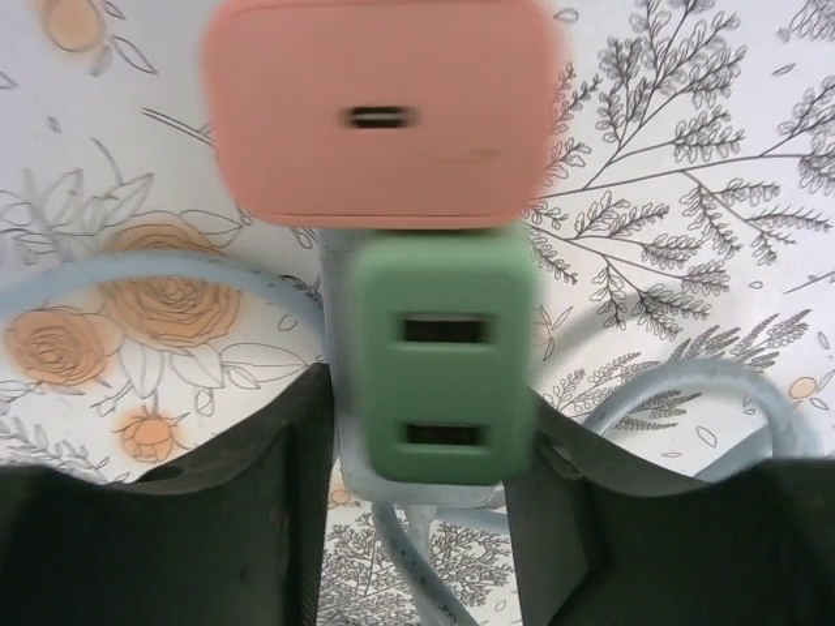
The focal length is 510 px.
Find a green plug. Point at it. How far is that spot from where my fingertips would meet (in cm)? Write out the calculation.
Where the fingertips would meet: pixel (416, 378), depth ≈ 14.9 cm
Green plug: pixel (441, 299), depth ≈ 7.3 cm
Ahead = object depth - fingertip depth = 7.3 - 14.9 = -7.6 cm
Right of the fingertips ≈ 0.3 cm
Down from the fingertips ≈ -2.1 cm
Straight-line distance = √(ahead² + right² + down²) = √((-7.6)² + 0.3² + (-2.1)²) = 7.9 cm
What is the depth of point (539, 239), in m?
0.14
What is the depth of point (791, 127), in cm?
13.5
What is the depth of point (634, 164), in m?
0.14
